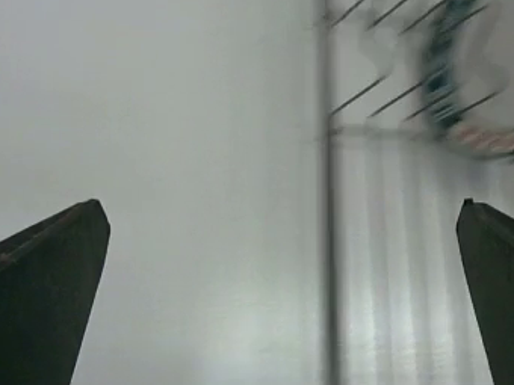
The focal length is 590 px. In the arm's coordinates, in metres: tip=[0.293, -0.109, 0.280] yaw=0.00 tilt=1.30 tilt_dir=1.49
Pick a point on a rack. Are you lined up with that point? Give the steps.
Rack: pixel (407, 367)
Spot straight below the gripper: (186, 332)
Offset right in the picture ≈ 0.159 m
Offset up in the picture ≈ -0.022 m
Picture right, in the arm's axes = (cos(yaw), sin(yaw)) = (cos(0.00), sin(0.00)) = (1.000, 0.000)
Picture up, in the arm's axes = (-sin(yaw), cos(yaw)) = (0.000, 1.000)
Move = offset right × picture right + offset up × picture up = 0.159 × (1.000, 0.000) + (-0.022) × (0.000, 1.000) = (0.159, -0.022) m
Target = tip + move = (0.293, -0.109) + (0.159, -0.022) = (0.452, -0.131) m
Length of the move = √(0.159² + (-0.022)²) = 0.161 m
Lined up (within 0.02 m)? 0.161 ≥ 0.02, so no
